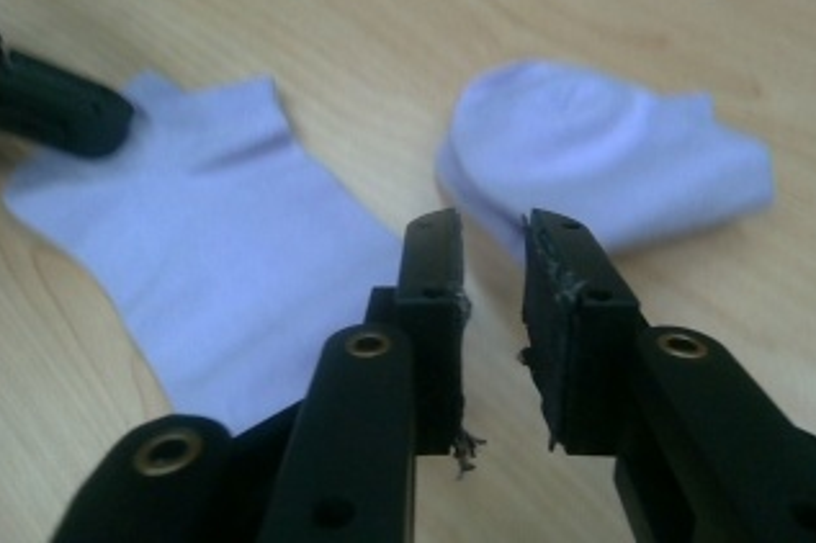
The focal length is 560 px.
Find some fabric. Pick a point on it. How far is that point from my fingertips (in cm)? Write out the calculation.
Where the fingertips would meet: at (480, 266), depth ≈ 11.2 cm
Fabric: at (590, 150), depth ≈ 17.7 cm
Ahead = object depth − fingertip depth = 17.7 − 11.2 = 6.5 cm
Right of the fingertips ≈ 4.0 cm
Down from the fingertips ≈ -3.3 cm
Total distance = √(ahead² + right² + down²) = √(6.5² + 4.0² + (-3.3)²) = 8.3 cm
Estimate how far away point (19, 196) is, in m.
0.196
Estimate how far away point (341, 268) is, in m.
0.179
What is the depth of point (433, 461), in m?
0.155
